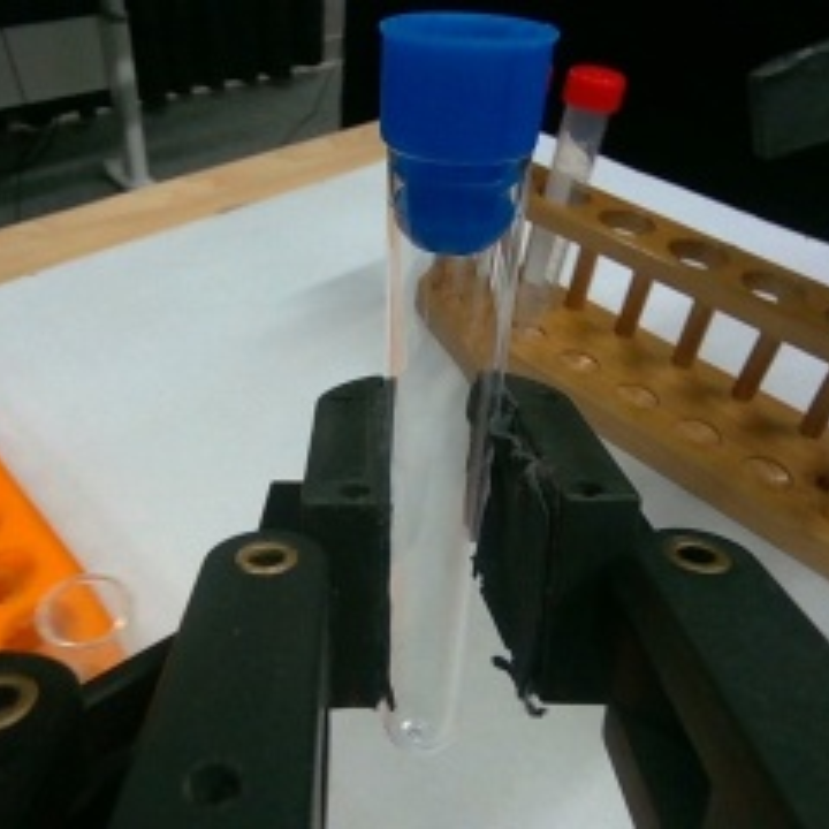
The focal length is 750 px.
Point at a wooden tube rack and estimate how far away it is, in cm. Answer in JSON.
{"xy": [816, 488], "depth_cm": 29.0}
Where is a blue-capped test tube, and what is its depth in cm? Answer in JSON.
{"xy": [464, 60], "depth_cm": 5.6}
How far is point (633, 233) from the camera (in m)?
0.301
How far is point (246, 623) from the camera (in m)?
0.062
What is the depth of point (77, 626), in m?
0.187
